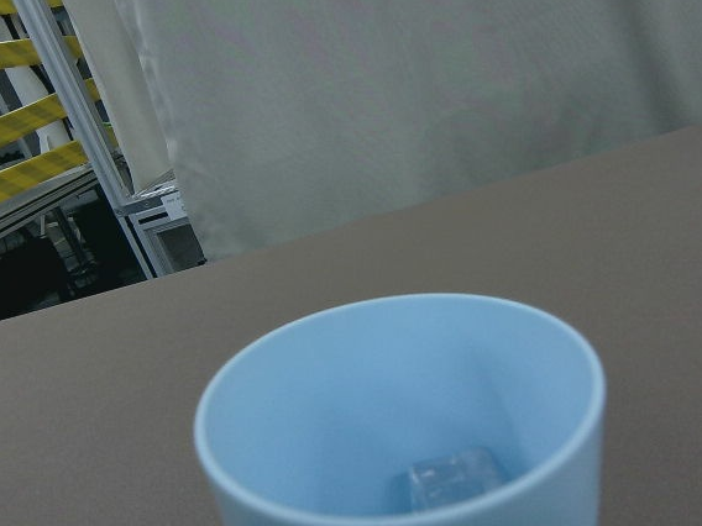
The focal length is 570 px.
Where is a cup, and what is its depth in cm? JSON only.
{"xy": [319, 424], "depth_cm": 17.3}
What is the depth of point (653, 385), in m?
0.20
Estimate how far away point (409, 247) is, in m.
0.40
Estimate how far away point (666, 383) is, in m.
0.20
